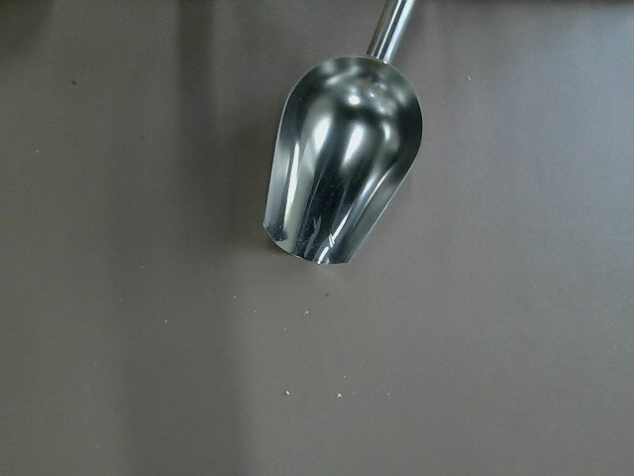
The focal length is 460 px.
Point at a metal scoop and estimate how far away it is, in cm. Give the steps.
Position in the image: (343, 168)
Opposite edges: (282, 114), (420, 143)
Apparent span = √((420 − 282)² + (143 − 114)²) = 141 px
Physical span ≈ 9.7 cm
Depth = focal length × physical span / apparent span = 460 × 9.7 / 141 = 31.6 cm
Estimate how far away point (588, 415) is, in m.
0.359
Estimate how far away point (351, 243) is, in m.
0.334
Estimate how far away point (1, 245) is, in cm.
33.9
